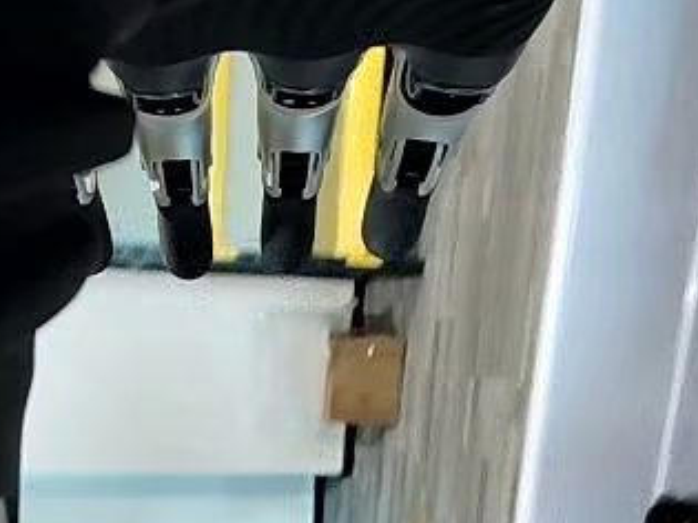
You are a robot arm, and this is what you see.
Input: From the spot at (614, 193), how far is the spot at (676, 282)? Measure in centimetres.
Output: 6.3 centimetres or so.
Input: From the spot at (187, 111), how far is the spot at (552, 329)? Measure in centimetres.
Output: 32.4 centimetres or so.
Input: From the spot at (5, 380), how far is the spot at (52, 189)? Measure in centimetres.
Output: 2.3 centimetres or so.
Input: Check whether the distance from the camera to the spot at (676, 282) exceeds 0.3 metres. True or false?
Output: true
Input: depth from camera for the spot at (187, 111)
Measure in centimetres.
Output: Around 14.6 centimetres.
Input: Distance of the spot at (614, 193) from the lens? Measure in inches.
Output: Somewhere near 16.8 inches.
